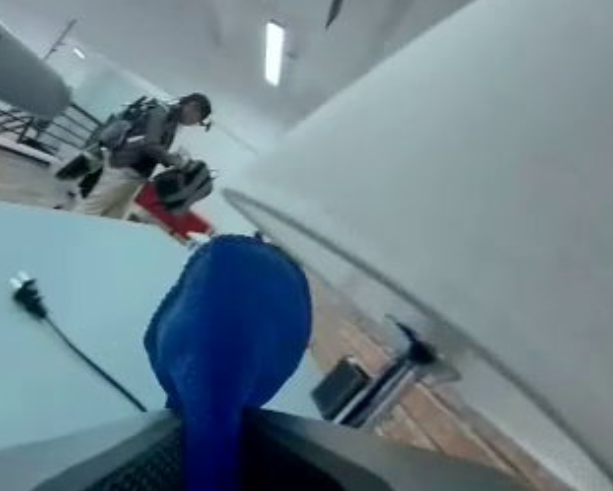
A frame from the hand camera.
Operator: Distance, the spot at (223, 470) to the cloth at (219, 346)? No need to be exact.
Robot: about 44 millimeters
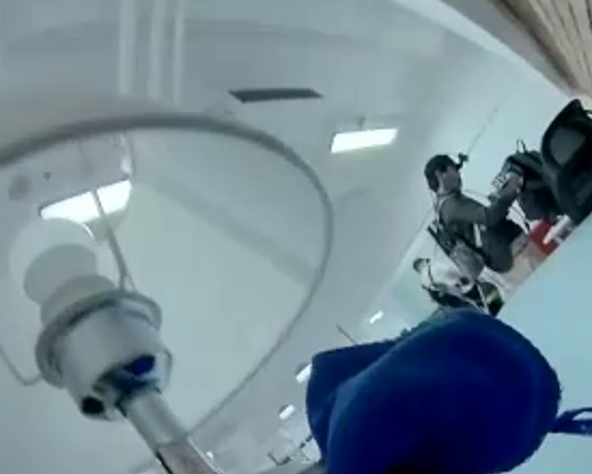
Operator: Distance, the spot at (231, 26) to the cloth at (418, 403)? No need to be exact.
Robot: about 2690 millimeters
